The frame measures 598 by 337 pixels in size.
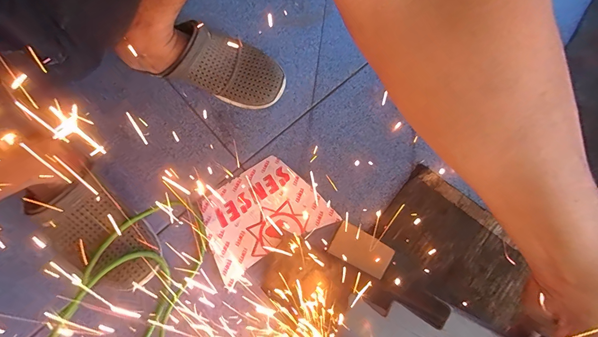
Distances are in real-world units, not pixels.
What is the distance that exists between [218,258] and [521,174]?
0.39 meters

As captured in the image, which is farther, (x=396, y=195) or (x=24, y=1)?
(x=396, y=195)

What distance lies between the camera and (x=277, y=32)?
0.57 m

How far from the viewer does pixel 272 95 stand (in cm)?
50.3

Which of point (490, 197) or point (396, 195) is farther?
point (396, 195)

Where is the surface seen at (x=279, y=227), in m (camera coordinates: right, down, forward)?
(-0.028, 0.086, 0.466)

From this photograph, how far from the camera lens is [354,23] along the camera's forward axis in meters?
0.18

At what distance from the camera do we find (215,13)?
0.58 meters

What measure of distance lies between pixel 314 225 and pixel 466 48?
0.36 metres

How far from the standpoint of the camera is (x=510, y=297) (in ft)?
1.46

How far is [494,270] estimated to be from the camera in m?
0.46

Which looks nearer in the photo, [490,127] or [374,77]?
[490,127]

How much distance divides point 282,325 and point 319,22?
50.3cm

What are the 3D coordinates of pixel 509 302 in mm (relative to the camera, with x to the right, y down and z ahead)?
(292, 185, 444)

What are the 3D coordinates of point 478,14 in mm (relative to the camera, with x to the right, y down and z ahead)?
(78, -67, 140)

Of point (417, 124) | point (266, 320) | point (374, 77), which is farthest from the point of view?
point (374, 77)

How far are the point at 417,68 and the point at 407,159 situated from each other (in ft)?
1.18

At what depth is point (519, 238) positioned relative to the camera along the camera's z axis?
21.6 cm

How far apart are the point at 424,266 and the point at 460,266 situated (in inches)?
2.08

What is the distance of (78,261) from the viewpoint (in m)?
0.42

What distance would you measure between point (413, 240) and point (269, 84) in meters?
0.32

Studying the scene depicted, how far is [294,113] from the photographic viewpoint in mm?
529

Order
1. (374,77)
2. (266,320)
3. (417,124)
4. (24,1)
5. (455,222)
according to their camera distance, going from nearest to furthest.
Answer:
(417,124), (24,1), (266,320), (455,222), (374,77)
